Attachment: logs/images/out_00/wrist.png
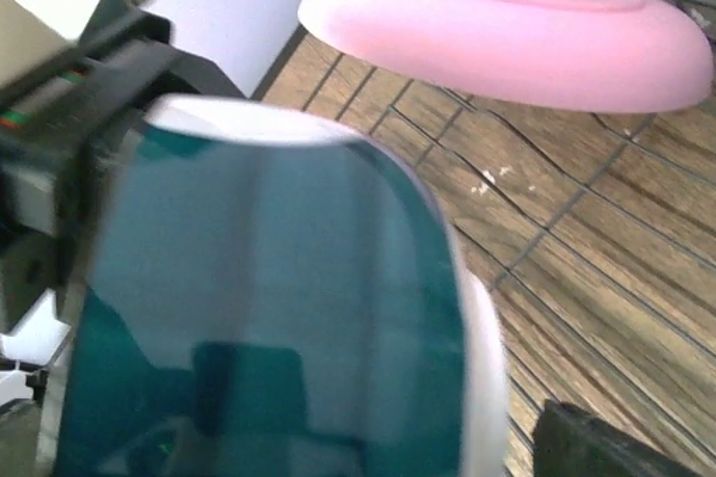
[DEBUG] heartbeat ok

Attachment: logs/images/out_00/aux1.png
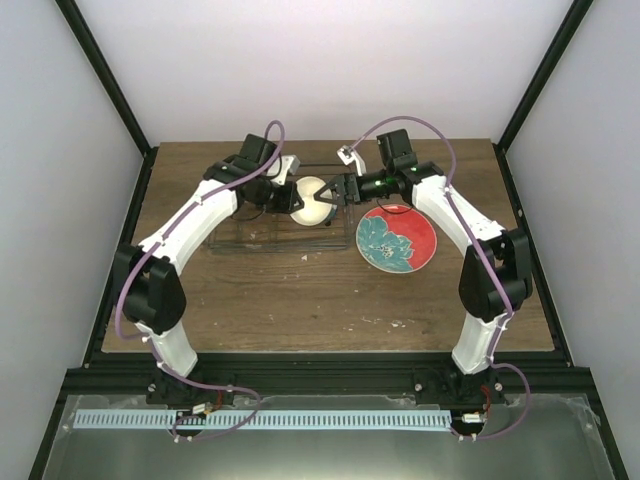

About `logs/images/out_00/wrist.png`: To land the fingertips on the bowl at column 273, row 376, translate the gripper 0.3 cm left, 2.5 cm up and 1.5 cm back.
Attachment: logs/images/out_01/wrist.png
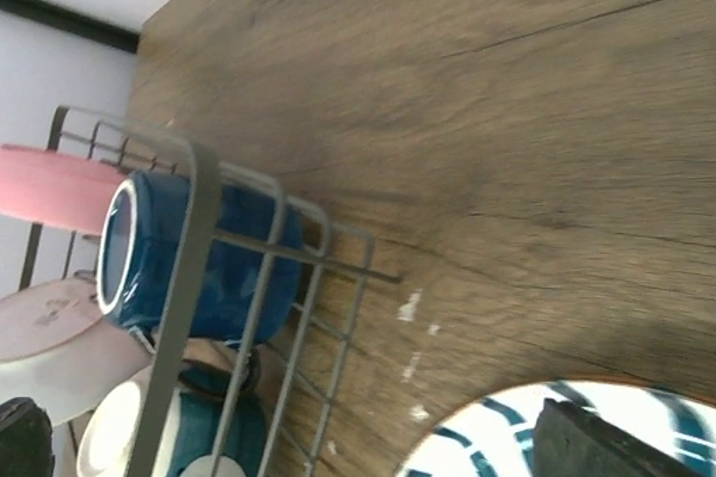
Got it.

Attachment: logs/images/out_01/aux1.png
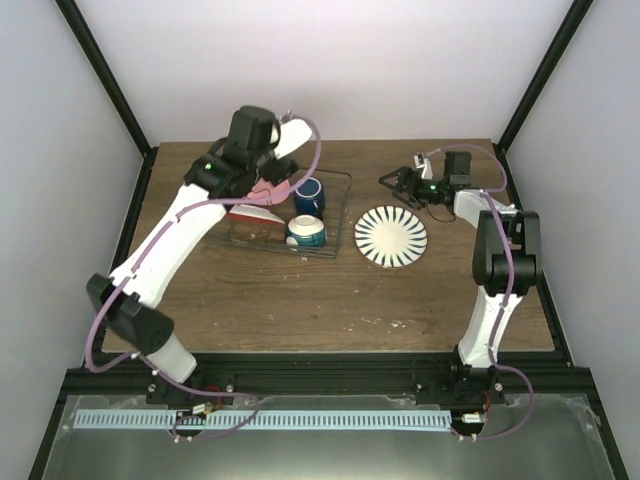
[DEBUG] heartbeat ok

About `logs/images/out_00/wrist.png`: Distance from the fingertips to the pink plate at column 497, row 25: 17.4 cm.
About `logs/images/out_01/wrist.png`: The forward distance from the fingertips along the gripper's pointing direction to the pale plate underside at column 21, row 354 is 22.3 cm.
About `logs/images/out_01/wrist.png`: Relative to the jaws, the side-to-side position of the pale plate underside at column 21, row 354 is 18.0 cm left.
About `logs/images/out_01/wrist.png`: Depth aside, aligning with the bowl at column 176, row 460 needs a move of 5.5 cm left and 13.9 cm down.
